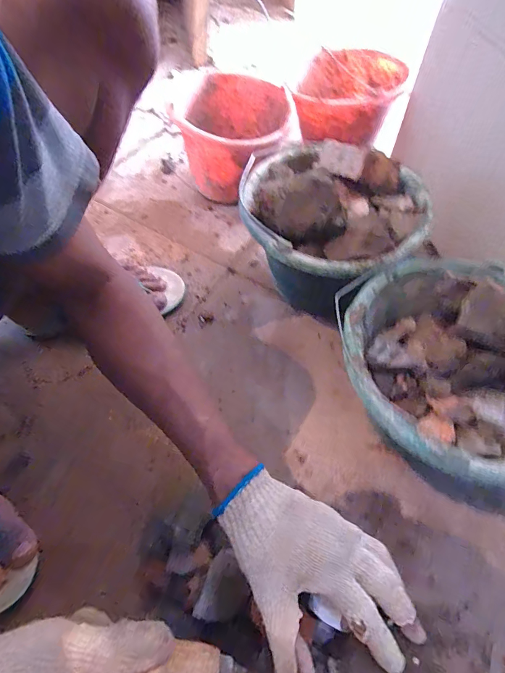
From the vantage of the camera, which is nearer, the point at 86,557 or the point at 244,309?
the point at 86,557

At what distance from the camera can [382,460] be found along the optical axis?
49.8 centimetres

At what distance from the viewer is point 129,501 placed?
1.591 ft

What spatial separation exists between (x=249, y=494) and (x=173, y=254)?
19.42 inches

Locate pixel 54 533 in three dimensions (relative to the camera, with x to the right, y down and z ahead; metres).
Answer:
(-0.247, 0.245, 0.459)

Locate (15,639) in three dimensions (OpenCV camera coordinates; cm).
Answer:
(-15.9, 20.3, 24.7)

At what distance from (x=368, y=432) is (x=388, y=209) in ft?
1.01

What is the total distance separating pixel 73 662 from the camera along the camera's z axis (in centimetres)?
24.0

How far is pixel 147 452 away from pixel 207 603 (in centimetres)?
20.1

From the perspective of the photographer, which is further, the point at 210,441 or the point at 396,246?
the point at 396,246

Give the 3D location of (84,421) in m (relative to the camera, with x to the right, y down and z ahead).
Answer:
(-0.247, 0.125, 0.541)

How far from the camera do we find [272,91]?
69.5 centimetres

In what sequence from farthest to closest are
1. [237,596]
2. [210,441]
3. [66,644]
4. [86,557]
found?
[86,557]
[237,596]
[210,441]
[66,644]

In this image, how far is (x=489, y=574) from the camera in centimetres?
43.0

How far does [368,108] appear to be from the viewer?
26.35 inches

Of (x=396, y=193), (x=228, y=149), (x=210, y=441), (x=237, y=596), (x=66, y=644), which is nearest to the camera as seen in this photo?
(x=66, y=644)

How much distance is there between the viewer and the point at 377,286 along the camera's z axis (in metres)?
0.45

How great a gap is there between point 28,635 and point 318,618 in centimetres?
21.9

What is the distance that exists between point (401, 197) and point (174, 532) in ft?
1.71

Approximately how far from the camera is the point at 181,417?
35.2cm

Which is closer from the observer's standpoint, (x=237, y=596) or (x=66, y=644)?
(x=66, y=644)

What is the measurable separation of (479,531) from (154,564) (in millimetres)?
397

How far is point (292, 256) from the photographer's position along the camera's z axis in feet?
1.55
